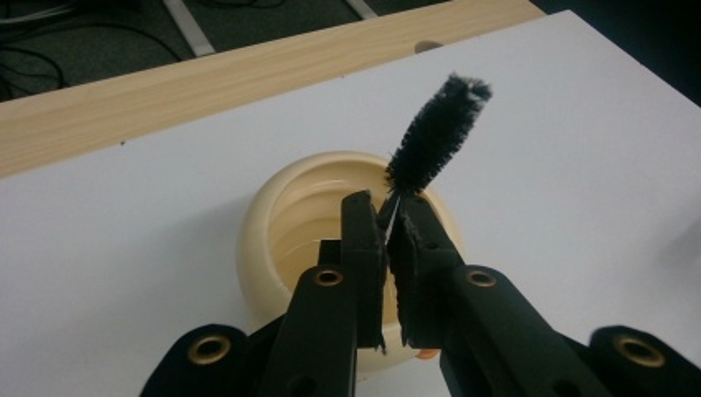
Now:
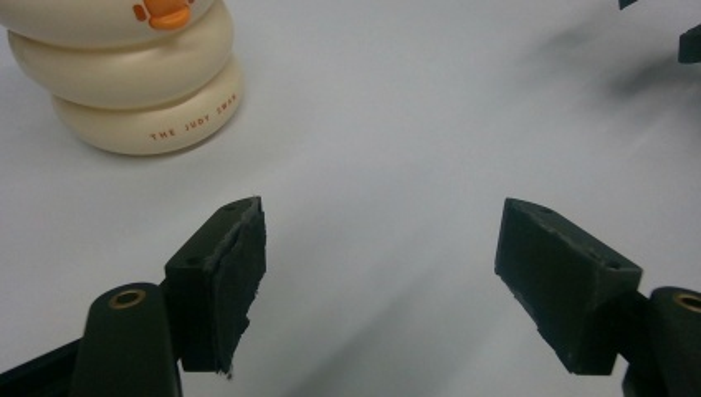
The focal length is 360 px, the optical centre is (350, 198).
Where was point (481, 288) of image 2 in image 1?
out of view
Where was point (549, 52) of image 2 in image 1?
[678, 250]
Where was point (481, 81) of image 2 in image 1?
[616, 289]
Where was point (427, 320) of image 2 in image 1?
out of view
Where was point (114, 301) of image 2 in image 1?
on the gripper
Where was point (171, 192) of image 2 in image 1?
out of view
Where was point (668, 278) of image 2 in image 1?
out of view
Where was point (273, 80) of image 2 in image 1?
hidden
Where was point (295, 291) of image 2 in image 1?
out of view
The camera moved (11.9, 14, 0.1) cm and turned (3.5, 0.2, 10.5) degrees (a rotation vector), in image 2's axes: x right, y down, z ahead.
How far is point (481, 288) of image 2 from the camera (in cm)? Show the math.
In image 1: out of view, so can't triangulate
Depth by eye ~ 17.5 cm
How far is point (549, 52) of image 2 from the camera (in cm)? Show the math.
In image 1: (678, 250)
Lens distortion: small
Corrected for the turn = (678, 250) rotated by (-3.5, -0.2, -10.5) degrees = (684, 211)
Parallax in y = 211 - 52 = 159 px
Pixels from centre = 211 - 198 = 13 px
Depth = (focal length * move down - pixels from centre * move ahead) / parallax = (360 * 14 - 13 * 0.1) / 159 = (5040 - 1.3) / 159 = 5038.7 / 159 = 31.7 cm
